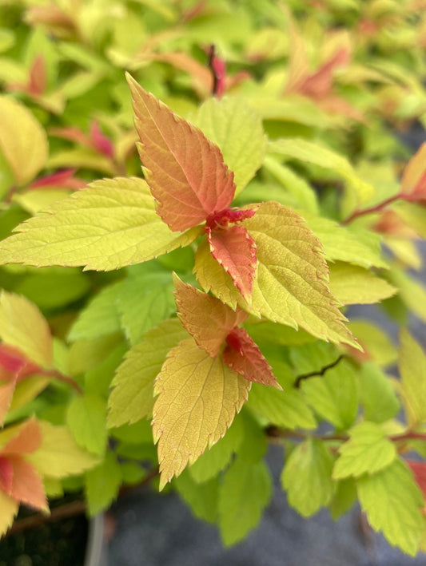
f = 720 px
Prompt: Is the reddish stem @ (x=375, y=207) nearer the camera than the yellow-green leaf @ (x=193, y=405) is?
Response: No

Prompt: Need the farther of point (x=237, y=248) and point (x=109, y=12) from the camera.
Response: Point (x=109, y=12)

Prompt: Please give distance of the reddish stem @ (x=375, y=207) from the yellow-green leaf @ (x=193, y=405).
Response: 81 mm

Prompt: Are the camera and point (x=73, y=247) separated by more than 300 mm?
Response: No

